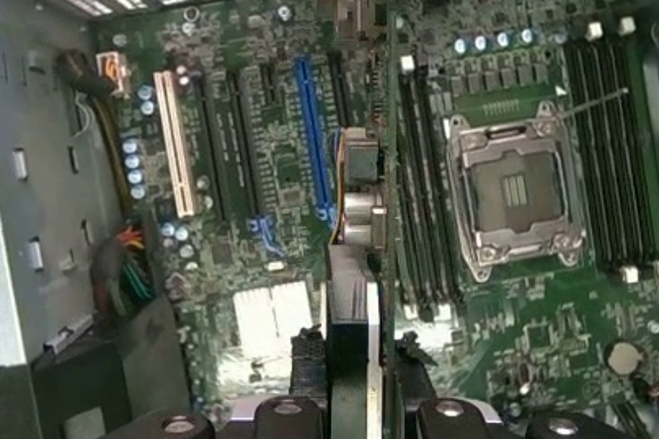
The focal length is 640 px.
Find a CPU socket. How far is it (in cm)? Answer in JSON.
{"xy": [517, 209], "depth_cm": 39.1}
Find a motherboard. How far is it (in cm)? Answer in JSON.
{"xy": [535, 302], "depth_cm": 39.5}
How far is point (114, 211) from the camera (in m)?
0.374
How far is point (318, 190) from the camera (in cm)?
38.4
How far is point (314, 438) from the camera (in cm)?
9.9
